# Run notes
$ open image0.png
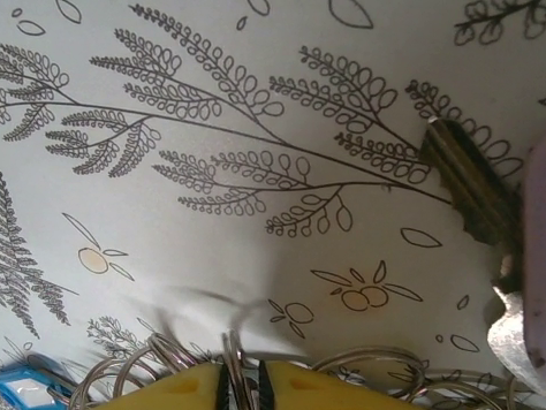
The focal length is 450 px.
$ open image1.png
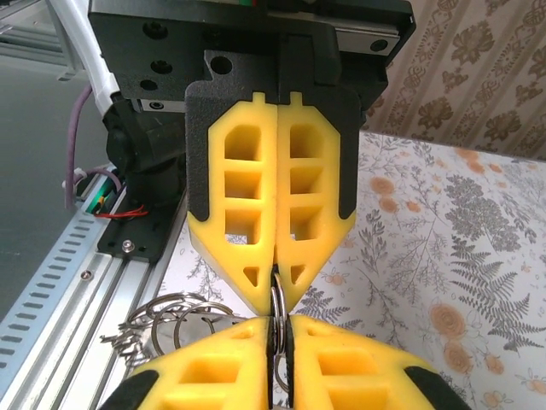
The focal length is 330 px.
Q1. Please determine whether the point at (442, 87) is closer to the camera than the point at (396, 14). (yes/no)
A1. No.

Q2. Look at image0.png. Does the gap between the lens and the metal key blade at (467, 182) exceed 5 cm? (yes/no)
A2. Yes.

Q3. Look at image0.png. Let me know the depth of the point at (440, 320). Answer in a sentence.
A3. The point at (440, 320) is at a depth of 8 cm.

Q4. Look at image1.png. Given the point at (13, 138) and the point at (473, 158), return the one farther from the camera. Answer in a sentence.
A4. From the camera's viewpoint, the farther of the point at (13, 138) and the point at (473, 158) is the point at (473, 158).

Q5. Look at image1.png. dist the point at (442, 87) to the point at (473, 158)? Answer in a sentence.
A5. The vector from the point at (442, 87) to the point at (473, 158) has a length of 15 cm.

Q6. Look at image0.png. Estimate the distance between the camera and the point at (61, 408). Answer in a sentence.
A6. Looking through the camera, the point at (61, 408) is about 15 cm away.

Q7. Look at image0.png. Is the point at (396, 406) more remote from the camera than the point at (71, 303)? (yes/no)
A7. No.

